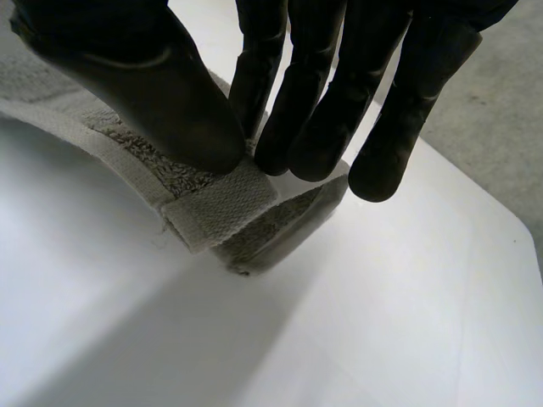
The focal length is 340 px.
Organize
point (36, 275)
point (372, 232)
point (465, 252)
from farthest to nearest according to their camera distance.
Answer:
point (465, 252) → point (372, 232) → point (36, 275)

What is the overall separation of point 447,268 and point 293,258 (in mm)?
208

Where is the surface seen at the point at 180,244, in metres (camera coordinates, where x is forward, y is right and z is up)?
(0.224, -0.059, -0.029)

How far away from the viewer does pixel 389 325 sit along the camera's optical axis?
26.9 cm

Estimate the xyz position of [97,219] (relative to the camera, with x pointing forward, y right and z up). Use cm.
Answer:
(20.7, -10.7, -1.2)

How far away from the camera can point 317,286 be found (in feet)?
0.846

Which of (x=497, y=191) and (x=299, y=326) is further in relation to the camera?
(x=497, y=191)

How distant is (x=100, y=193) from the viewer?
0.220 meters

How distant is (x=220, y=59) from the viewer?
1.501 ft

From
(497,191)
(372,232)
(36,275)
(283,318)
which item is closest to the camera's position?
(36,275)

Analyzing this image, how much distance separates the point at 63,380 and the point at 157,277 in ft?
0.222

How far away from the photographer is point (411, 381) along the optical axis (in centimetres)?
24.4

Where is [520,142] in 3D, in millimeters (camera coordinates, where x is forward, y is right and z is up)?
(573, 436, 100)

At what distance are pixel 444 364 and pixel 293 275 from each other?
149mm

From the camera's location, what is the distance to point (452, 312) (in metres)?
0.321

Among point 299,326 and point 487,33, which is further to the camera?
point 487,33

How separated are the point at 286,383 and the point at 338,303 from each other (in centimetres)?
8.0

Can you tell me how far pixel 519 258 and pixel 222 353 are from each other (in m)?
0.507

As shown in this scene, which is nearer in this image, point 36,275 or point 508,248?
point 36,275

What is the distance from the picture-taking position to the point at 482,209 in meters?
0.543

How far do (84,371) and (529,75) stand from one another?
69.0cm

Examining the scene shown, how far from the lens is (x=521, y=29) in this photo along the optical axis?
51.4cm

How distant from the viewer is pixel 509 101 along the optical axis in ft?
1.829
